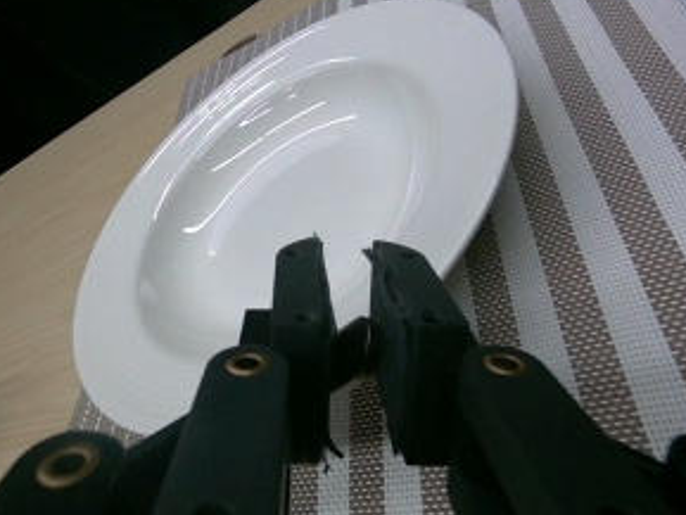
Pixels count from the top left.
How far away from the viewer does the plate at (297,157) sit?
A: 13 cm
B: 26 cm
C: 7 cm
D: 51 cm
B
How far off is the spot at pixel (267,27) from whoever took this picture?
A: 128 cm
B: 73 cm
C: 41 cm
C
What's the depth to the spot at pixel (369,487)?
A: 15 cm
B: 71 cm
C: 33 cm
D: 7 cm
A
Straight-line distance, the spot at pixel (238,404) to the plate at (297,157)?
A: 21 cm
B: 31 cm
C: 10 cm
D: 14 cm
A
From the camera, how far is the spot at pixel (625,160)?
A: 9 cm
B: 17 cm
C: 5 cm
B
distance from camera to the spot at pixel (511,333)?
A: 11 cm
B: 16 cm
B
